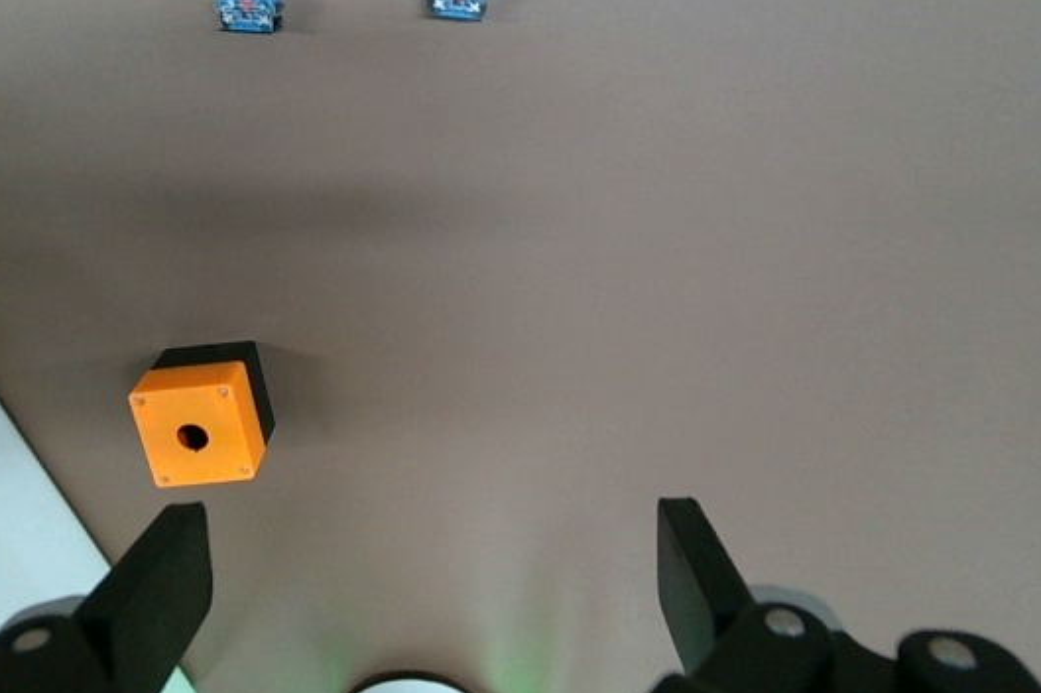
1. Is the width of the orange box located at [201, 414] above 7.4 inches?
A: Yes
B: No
B: No
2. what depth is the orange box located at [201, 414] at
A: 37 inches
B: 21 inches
B: 21 inches
